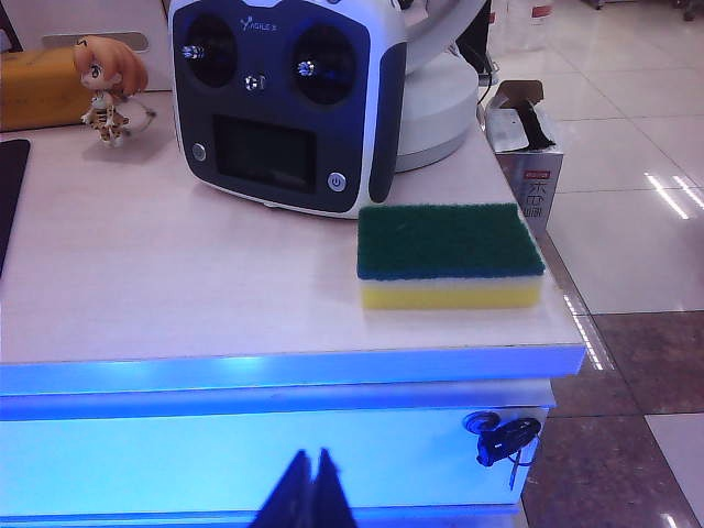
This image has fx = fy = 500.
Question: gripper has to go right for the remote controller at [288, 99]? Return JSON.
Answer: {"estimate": false}

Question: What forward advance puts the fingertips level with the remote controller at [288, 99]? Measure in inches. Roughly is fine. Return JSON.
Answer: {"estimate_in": 11}

